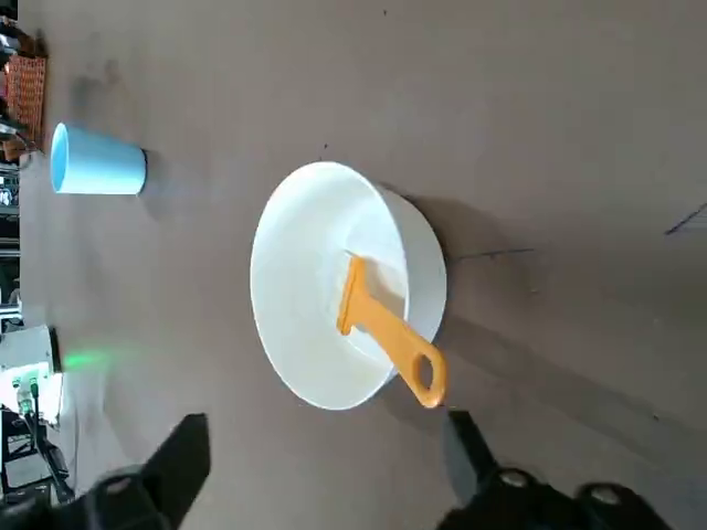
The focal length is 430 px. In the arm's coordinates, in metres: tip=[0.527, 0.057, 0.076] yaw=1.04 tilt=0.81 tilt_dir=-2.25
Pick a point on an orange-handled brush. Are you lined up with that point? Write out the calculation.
Orange-handled brush: at (383, 328)
Going straight down, the gripper lands at: (450, 376)
Error right in the picture ≈ -0.002 m
Error up in the picture ≈ 0.028 m
Picture right, in the arm's axes = (cos(yaw), sin(yaw)) = (cos(1.04), sin(1.04)) = (0.506, 0.862)
Picture up, in the arm's axes = (-sin(yaw), cos(yaw)) = (-0.862, 0.506)
Move = error right · picture right + error up · picture up = -0.002 · (0.506, 0.862) + 0.028 · (-0.862, 0.506) = (-0.025, 0.012) m
New position = tip + move = (0.527, 0.057) + (-0.025, 0.012) = (0.502, 0.069) m
Distance to move = √((-0.025)² + 0.012²) = 0.028 m
Lined up (within 0.02 m)? 0.028 ≥ 0.02, so no
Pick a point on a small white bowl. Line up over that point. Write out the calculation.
Small white bowl: at (299, 265)
Going straight down, the gripper lands at: (450, 376)
Error right in the picture ≈ -0.087 m
Error up in the picture ≈ 0.054 m
Picture right, in the arm's axes = (cos(yaw), sin(yaw)) = (cos(1.04), sin(1.04)) = (0.506, 0.862)
Picture up, in the arm's axes = (-sin(yaw), cos(yaw)) = (-0.862, 0.506)
Move = error right · picture right + error up · picture up = -0.087 · (0.506, 0.862) + 0.054 · (-0.862, 0.506) = (-0.091, -0.048) m
New position = tip + move = (0.527, 0.057) + (-0.091, -0.048) = (0.436, 0.009) m
Distance to move = √((-0.091)² + (-0.048)²) = 0.103 m
Lined up already (within 0.02 m)? 0.103 ≥ 0.02, so no
